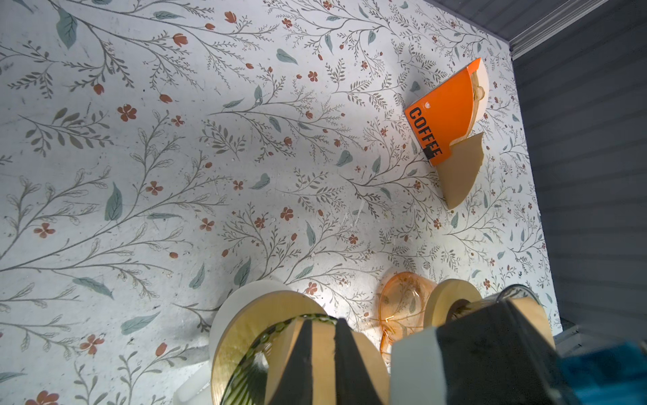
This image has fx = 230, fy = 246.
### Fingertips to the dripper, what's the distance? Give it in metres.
Approx. 0.106 metres

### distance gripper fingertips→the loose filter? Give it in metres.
Approx. 0.378 metres

